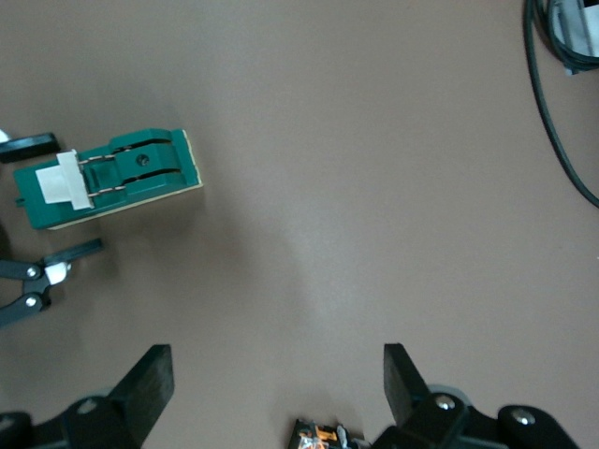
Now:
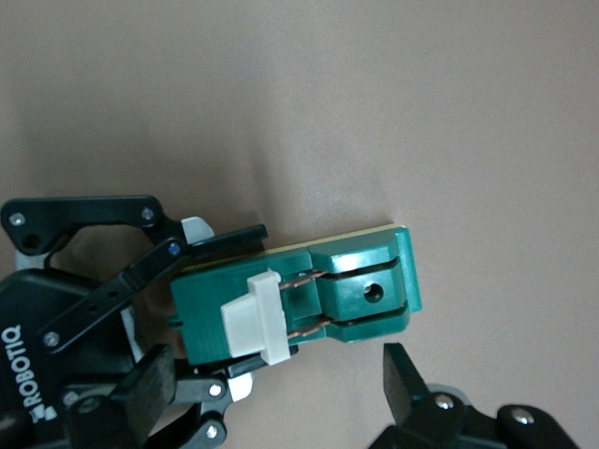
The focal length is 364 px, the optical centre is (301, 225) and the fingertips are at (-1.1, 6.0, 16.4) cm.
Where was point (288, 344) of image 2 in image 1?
[88, 196]
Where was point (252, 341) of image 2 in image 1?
[61, 195]
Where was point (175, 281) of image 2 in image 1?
[17, 170]
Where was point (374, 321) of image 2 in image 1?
[145, 178]
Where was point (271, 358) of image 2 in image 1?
[75, 206]
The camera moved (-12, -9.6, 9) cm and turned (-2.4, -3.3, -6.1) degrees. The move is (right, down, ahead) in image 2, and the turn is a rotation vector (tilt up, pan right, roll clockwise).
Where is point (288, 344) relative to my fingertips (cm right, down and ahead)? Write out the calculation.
Same point in image 1: (88, 196)
Lens distortion: small
Without the rotation = (88, 196) rotated by (2.4, 3.3, 6.1) degrees = (119, 161)
Parallax in y = 161 − 344 = -183 px
Pixels from centre = 161 − 225 = -64 px
Depth = (focal length × move down − pixels from centre × move ahead) / parallax = (364 × (-9.6) − (-64) × 9) / (-183) = (-3494.4 − (-576)) / (-183) = -2918.4 / (-183) = 15.9 cm
Right of the camera = (x − centre x) × depth / focal length = (288 − 301) × 15.9 / 364 = -0.6 cm
Down from the camera = (y − centre y) × depth / focal length = (344 − 225) × 15.9 / 364 = 5.2 cm
Offset = (right, down, depth) − fingertips = (-0.6, 5.2, 15.9) − (-1.1, 6.0, 16.4) = (0.5, -0.8, -0.5) cm
Would closing now pinch that exact spot? yes
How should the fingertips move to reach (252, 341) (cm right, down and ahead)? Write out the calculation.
Same point in image 1: (61, 195)
Lens distortion: small
Without the rotation = (61, 195) rotated by (2.4, 3.3, 6.1) degrees = (94, 157)
Parallax in y = 157 − 341 = -184 px
Pixels from centre = 157 − 225 = -68 px
Depth = (focal length × move down − pixels from centre × move ahead) / parallax = (364 × (-9.6) − (-68) × 9) / (-184) = (-3494.4 − (-612)) / (-184) = -2882.4 / (-184) = 15.7 cm
Right of the camera = (x − centre x) × depth / focal length = (252 − 301) × 15.7 / 364 = -2.1 cm
Down from the camera = (y − centre y) × depth / focal length = (341 − 225) × 15.7 / 364 = 5.0 cm
Offset = (right, down, depth) − fingertips = (-2.1, 5.0, 15.7) − (-1.1, 6.0, 16.4) = (-1.0, -1.0, -0.7) cm
Would closing now pinch that exact spot? maybe
